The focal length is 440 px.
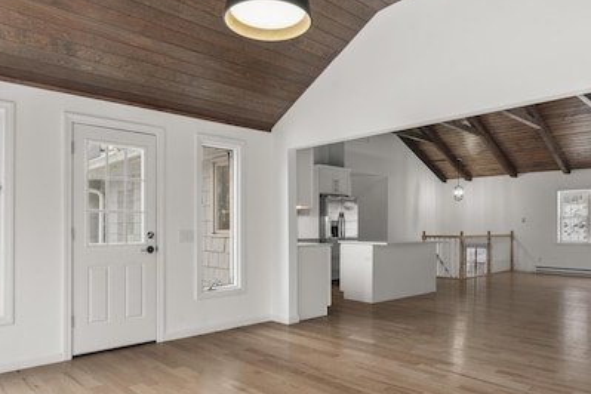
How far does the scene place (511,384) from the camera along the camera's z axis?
3.27 m

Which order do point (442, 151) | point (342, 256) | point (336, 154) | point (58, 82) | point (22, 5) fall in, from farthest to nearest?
point (442, 151), point (336, 154), point (342, 256), point (58, 82), point (22, 5)

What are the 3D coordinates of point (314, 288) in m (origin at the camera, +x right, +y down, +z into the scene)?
(0.26, 1.23, 5.86)

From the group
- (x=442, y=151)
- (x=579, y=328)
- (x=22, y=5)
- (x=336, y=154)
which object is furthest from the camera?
(x=442, y=151)

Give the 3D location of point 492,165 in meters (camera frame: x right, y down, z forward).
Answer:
(5.32, -0.84, 11.84)

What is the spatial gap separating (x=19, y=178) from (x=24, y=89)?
0.77 m

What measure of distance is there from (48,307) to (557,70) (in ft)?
15.2

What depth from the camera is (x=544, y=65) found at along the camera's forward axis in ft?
11.0

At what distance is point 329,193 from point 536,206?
20.0 ft

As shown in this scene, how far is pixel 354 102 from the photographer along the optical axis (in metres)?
4.79

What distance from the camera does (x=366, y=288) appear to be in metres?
6.93

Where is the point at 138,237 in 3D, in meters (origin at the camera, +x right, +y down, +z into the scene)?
(-1.62, 0.43, 4.60)

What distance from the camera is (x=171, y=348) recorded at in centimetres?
437

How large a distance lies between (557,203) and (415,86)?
29.0 feet

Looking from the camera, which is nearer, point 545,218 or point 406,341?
point 406,341

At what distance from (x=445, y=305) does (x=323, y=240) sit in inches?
111

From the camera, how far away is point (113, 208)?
14.6 feet

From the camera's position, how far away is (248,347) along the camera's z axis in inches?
173

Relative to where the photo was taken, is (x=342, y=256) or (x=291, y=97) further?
(x=342, y=256)

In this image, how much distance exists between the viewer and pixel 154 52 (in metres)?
4.08

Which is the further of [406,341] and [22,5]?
[406,341]

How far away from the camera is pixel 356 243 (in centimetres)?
716

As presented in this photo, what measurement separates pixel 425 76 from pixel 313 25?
1225 millimetres
